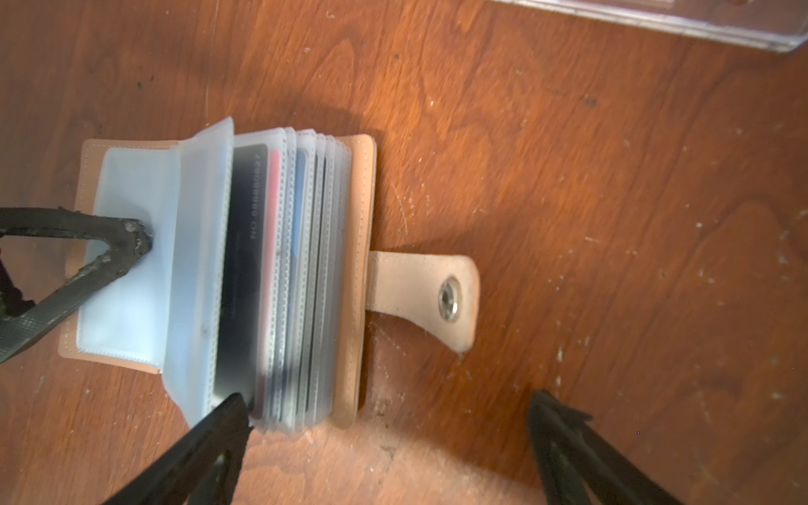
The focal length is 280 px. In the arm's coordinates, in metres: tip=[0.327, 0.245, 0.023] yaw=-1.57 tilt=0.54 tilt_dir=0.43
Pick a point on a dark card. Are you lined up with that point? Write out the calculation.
Dark card: pixel (243, 262)
Going straight down, the gripper lands at: (400, 391)
Offset right in the image ≈ -0.046 m
Offset up in the image ≈ 0.046 m
Image right, in the arm's axes = (cos(yaw), sin(yaw)) = (cos(-1.57), sin(-1.57)) = (0.001, -1.000)
Image up, in the arm's axes = (-sin(yaw), cos(yaw)) = (1.000, 0.001)
Move = offset right * image right + offset up * image up = -0.046 * (0.001, -1.000) + 0.046 * (1.000, 0.001) = (0.046, 0.046) m
Goal = tip + move = (0.327, 0.245) + (0.046, 0.046) = (0.373, 0.291) m
Distance to move = sqrt(0.046^2 + 0.046^2) = 0.065 m
Lined up (within 0.02 m)? 0.065 >= 0.02, so no
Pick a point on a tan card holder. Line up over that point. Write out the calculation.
Tan card holder: pixel (363, 280)
Going straight down, the gripper lands at: (400, 391)
Offset right in the image ≈ -0.013 m
Offset up in the image ≈ 0.040 m
Image right, in the arm's axes = (cos(yaw), sin(yaw)) = (cos(-1.57), sin(-1.57)) = (0.001, -1.000)
Image up, in the arm's axes = (-sin(yaw), cos(yaw)) = (1.000, 0.001)
Move = offset right * image right + offset up * image up = -0.013 * (0.001, -1.000) + 0.040 * (1.000, 0.001) = (0.040, 0.013) m
Goal = tip + move = (0.327, 0.245) + (0.040, 0.013) = (0.367, 0.258) m
Distance to move = sqrt(0.040^2 + 0.013^2) = 0.042 m
Lined up before moving (within 0.02 m)? 0.042 >= 0.02, so no
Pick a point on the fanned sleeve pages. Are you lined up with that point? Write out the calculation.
Fanned sleeve pages: pixel (301, 270)
Going straight down, the gripper lands at: (400, 391)
Offset right in the image ≈ -0.028 m
Offset up in the image ≈ 0.044 m
Image right, in the arm's axes = (cos(yaw), sin(yaw)) = (cos(-1.57), sin(-1.57)) = (0.001, -1.000)
Image up, in the arm's axes = (-sin(yaw), cos(yaw)) = (1.000, 0.001)
Move = offset right * image right + offset up * image up = -0.028 * (0.001, -1.000) + 0.044 * (1.000, 0.001) = (0.044, 0.028) m
Goal = tip + move = (0.327, 0.245) + (0.044, 0.028) = (0.371, 0.273) m
Distance to move = sqrt(0.044^2 + 0.028^2) = 0.052 m
Lined up (within 0.02 m)? 0.052 >= 0.02, so no
